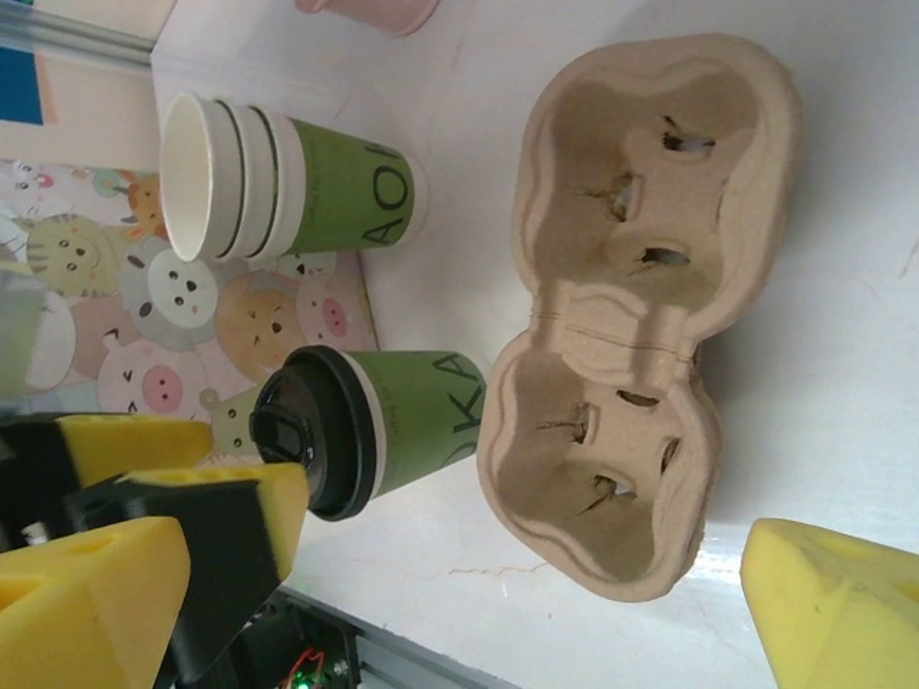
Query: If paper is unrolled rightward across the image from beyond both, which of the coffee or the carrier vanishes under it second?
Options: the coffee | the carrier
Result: the carrier
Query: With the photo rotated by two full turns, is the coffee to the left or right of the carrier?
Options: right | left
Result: left
